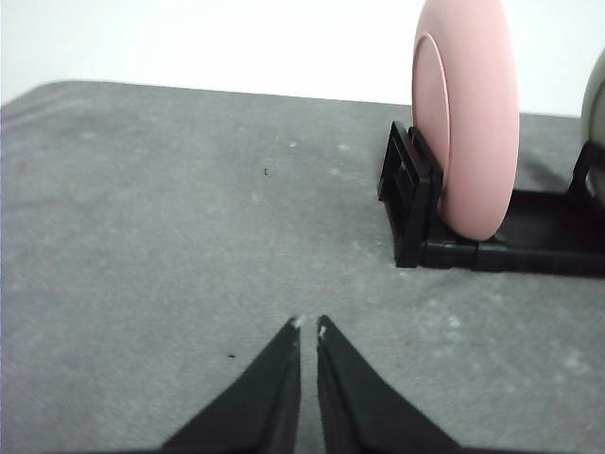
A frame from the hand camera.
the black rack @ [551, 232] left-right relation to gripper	right
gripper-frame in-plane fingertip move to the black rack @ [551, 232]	right by 22.2 cm and down by 7.3 cm
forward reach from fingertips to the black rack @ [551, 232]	26.7 cm
